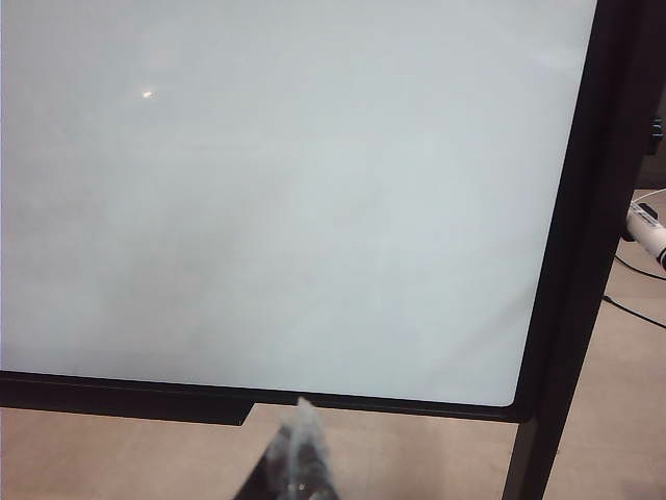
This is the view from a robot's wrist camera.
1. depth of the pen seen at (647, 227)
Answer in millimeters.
around 259mm
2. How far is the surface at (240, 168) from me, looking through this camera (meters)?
around 0.303m
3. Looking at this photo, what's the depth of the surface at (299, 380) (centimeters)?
around 38.9cm
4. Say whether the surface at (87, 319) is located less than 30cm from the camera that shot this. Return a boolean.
false
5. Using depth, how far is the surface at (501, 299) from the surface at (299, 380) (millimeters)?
around 174mm
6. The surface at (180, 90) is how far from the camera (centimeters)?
around 28.4cm
